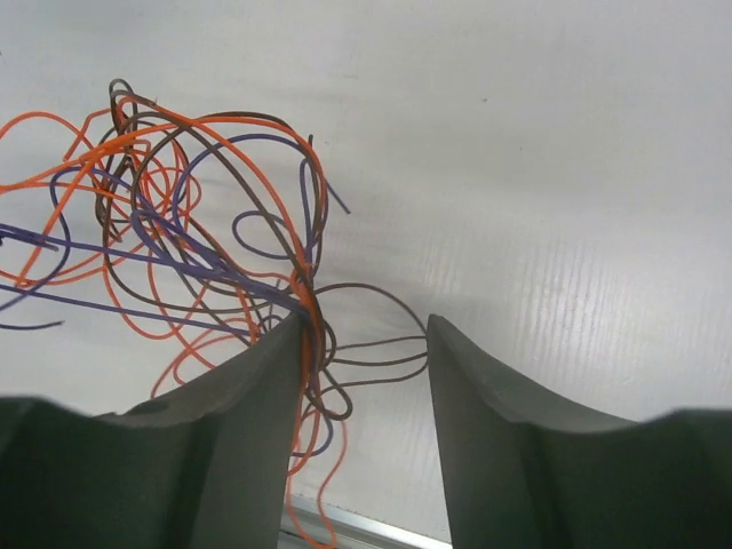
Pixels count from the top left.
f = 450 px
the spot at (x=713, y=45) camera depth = 10 inches
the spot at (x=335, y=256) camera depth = 11 inches
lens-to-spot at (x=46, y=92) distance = 14 inches
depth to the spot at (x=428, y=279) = 11 inches
